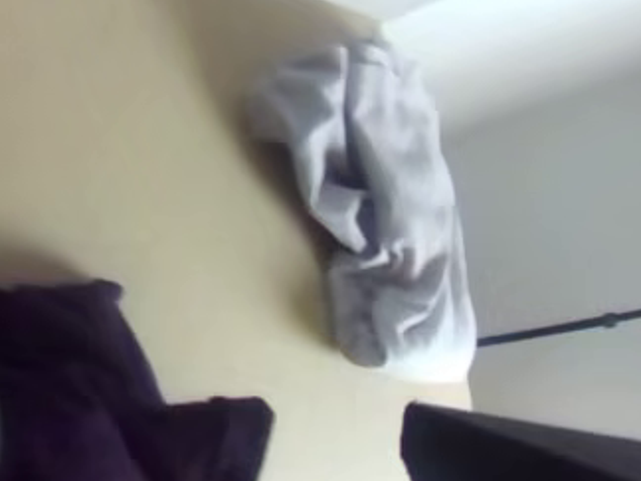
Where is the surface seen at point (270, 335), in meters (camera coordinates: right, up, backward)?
(-0.032, -0.061, -0.438)

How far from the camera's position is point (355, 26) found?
63.1cm

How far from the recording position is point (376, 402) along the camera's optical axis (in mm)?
522

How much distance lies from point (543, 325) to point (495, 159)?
381 millimetres

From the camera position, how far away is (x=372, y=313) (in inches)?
19.37

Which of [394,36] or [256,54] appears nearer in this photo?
[256,54]

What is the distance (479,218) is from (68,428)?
4.442ft

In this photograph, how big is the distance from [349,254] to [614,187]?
3.590ft

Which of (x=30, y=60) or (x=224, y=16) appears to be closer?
(x=30, y=60)

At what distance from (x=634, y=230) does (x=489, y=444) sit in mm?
1449

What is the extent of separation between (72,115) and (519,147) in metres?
1.27

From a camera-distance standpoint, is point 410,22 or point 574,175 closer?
point 410,22

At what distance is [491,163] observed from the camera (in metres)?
1.49

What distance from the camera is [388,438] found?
20.68 inches

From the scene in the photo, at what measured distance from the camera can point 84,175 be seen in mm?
345

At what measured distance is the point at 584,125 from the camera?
4.659ft

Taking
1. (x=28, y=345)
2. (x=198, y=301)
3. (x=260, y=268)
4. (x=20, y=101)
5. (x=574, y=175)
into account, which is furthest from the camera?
(x=574, y=175)

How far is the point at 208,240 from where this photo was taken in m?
0.41

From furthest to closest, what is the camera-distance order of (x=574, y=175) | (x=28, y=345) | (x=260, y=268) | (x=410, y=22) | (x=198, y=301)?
(x=574, y=175), (x=410, y=22), (x=260, y=268), (x=198, y=301), (x=28, y=345)

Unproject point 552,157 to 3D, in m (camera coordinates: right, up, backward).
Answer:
(0.517, 0.180, -1.441)

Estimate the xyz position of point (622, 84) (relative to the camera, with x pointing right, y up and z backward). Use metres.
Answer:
(0.680, 0.339, -1.387)

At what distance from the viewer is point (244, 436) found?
11.07 inches

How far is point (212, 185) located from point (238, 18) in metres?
0.14
